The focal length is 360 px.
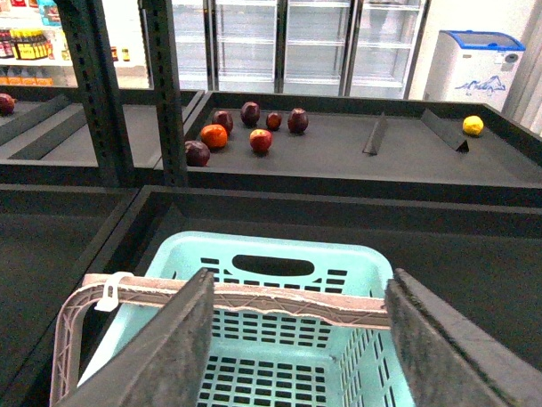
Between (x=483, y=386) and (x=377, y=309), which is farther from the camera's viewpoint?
(x=377, y=309)

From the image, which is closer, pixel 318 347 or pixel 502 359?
pixel 502 359

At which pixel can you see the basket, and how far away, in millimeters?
[276,249], 450 millimeters

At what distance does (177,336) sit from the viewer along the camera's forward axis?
73 millimetres

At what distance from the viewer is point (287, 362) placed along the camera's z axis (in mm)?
520

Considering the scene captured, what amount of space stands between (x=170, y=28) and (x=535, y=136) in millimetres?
1218

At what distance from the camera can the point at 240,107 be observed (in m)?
1.574

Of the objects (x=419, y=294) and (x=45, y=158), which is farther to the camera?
(x=45, y=158)

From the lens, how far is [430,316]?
0.078m

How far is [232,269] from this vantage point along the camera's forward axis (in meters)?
0.473

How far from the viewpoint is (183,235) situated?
0.466m

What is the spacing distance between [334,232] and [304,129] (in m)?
0.680

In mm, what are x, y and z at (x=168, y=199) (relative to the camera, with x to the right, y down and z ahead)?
(-236, -8, 817)

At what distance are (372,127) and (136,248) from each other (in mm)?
1084

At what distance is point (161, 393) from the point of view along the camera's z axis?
0.065 metres

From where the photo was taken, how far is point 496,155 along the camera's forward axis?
123.9 cm

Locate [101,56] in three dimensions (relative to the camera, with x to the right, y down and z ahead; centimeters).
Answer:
(-34.1, -29.6, 70.7)

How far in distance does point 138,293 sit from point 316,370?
366 millimetres
